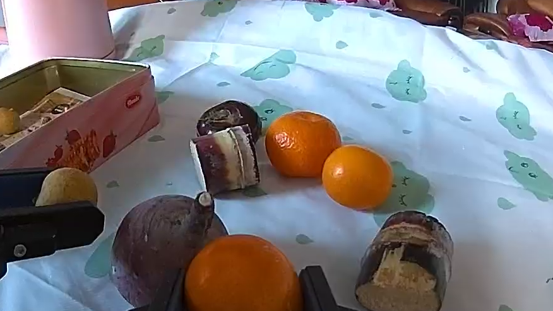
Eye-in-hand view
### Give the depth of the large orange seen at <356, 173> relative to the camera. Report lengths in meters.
0.202 m, roughly.

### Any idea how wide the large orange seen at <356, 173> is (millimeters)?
I'd put it at 40 mm.

